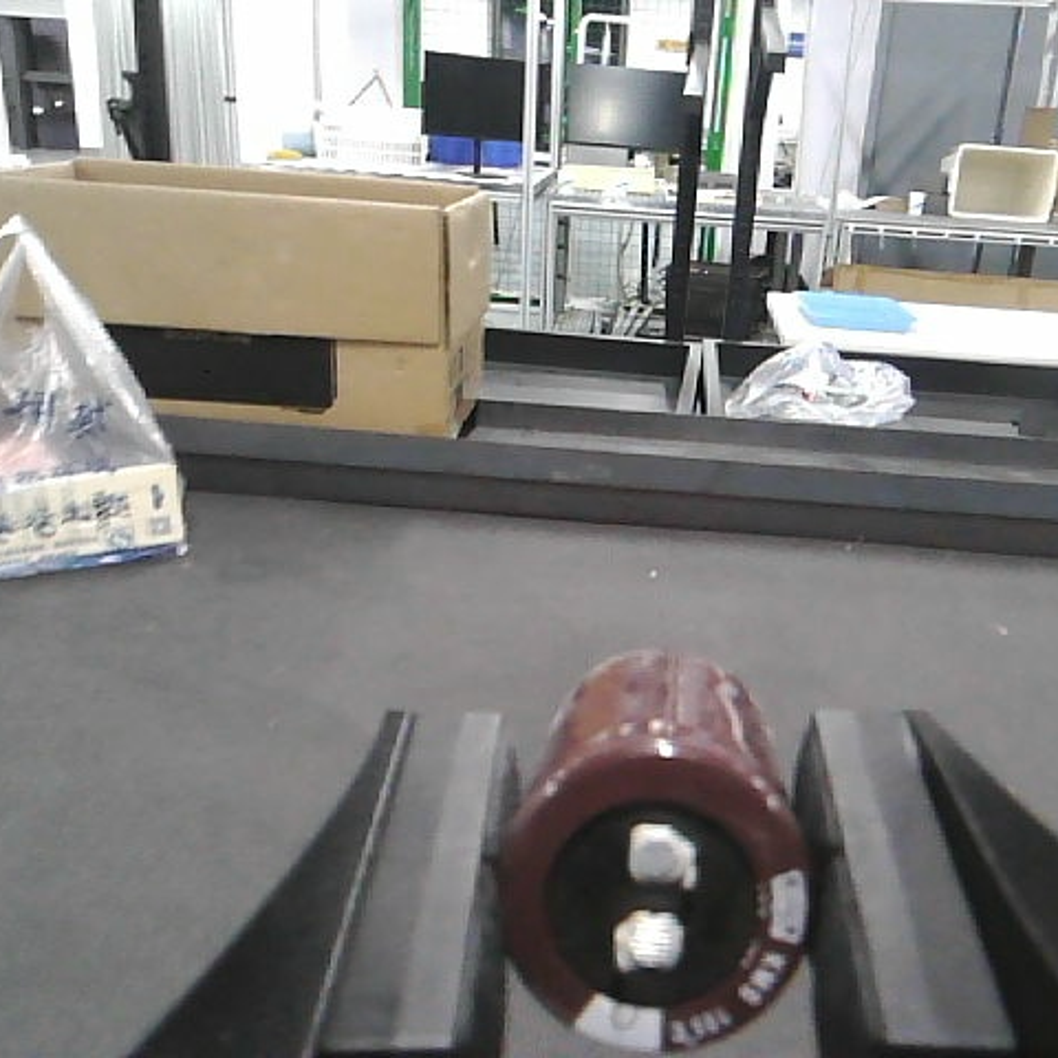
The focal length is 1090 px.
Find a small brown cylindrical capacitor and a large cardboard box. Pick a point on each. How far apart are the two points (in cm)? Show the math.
Small brown cylindrical capacitor: at (657, 893), depth ≈ 10.3 cm
Large cardboard box: at (362, 263), depth ≈ 100.2 cm
Gap across the image ≈ 36.3 cm
Depth gap = 100.2 − 10.3 = 89.9 cm
Total distance = √(gap across the image² + depth gap²) = √(36.3² + 89.9²) = 97.0 cm
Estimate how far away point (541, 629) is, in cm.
84.5
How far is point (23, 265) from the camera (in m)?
0.883
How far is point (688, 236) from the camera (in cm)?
192.2
